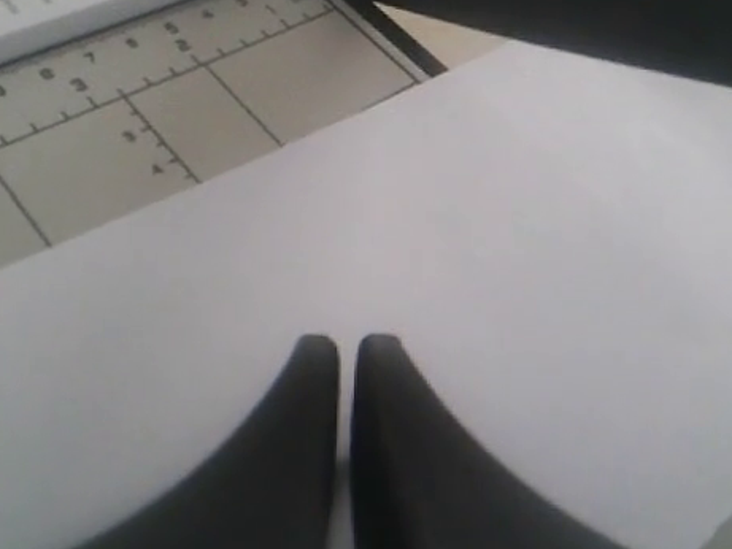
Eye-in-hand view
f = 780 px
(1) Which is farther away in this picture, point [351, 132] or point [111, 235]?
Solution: point [351, 132]
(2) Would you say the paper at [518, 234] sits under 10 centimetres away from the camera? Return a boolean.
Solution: false
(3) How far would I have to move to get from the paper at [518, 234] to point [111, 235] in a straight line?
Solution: roughly 8 centimetres
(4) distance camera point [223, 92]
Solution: roughly 17 centimetres
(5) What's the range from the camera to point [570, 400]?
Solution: roughly 14 centimetres
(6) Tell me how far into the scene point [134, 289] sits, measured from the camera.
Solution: roughly 14 centimetres
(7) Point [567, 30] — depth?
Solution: roughly 16 centimetres
